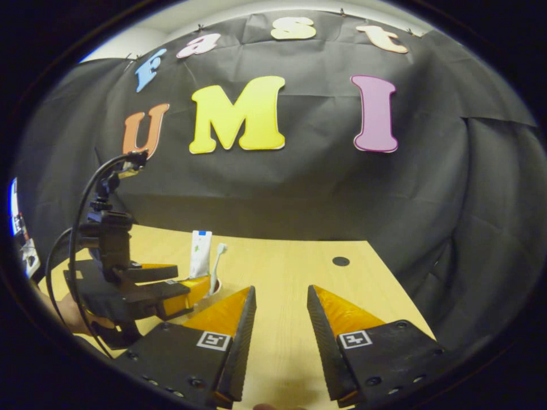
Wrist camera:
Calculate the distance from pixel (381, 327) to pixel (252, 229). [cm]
62.7cm
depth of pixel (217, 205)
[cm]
66.1cm
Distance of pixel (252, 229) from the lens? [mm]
673mm
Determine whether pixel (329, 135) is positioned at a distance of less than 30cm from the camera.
no
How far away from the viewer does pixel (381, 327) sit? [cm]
6.1cm
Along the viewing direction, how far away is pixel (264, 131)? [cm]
56.6cm
